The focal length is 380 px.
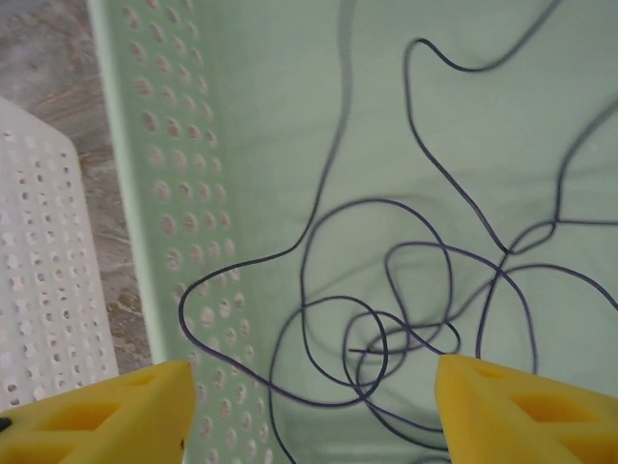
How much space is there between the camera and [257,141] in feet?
0.693

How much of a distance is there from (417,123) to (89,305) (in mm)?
223

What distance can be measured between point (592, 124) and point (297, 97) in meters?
0.141

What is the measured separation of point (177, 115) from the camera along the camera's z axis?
0.577 feet

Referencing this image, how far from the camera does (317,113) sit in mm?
202

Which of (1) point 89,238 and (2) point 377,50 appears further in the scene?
(1) point 89,238

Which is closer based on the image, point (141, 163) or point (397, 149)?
point (141, 163)

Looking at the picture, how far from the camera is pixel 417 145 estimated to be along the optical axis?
0.191 meters

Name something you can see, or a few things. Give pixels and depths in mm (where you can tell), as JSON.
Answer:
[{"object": "black cable", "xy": [302, 296]}, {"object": "green basket", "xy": [145, 193], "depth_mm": 150}]

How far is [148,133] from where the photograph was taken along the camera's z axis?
157mm

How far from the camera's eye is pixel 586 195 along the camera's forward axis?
17.2 cm

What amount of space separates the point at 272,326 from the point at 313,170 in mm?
92

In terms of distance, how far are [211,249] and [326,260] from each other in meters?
0.062

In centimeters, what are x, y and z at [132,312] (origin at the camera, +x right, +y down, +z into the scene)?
(-11.8, 5.3, 25.0)

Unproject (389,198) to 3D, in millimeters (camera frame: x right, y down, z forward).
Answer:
(41, -18, 196)

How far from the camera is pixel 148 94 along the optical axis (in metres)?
0.161

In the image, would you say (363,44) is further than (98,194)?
No

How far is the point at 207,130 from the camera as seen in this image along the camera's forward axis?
197 millimetres
